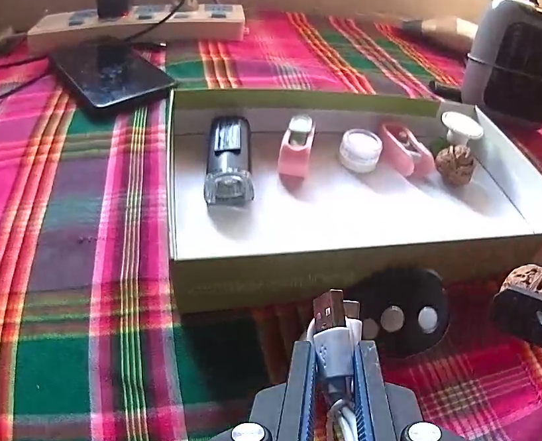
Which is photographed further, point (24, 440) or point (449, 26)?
point (449, 26)

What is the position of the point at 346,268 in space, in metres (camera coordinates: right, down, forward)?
(0.033, 0.021, 0.174)

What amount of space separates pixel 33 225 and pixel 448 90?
400 millimetres

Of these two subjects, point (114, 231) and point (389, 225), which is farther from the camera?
point (389, 225)

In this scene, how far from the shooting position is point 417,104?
291mm

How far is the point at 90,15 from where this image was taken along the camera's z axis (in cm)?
40.6

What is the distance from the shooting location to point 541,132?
1.251ft

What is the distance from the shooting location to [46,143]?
0.258 metres

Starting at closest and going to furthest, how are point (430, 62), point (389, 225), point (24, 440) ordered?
point (24, 440) < point (389, 225) < point (430, 62)

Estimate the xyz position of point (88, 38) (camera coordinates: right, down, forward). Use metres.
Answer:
(-0.206, -0.200, 0.387)

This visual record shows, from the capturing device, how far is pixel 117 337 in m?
0.165

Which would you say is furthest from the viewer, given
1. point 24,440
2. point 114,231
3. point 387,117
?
point 387,117

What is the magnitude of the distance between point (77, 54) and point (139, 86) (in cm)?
11.5

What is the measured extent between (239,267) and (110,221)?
3.73 inches

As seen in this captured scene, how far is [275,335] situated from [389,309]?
51 mm

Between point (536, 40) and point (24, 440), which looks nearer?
point (24, 440)

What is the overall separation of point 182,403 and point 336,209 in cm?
14.0

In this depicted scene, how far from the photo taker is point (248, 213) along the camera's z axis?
0.226 m

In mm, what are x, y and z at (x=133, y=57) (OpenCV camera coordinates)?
(-133, -153, 349)

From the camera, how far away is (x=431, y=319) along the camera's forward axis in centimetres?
16.0

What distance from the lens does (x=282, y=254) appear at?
0.160m

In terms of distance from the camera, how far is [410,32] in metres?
0.537

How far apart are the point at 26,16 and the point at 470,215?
0.623 metres
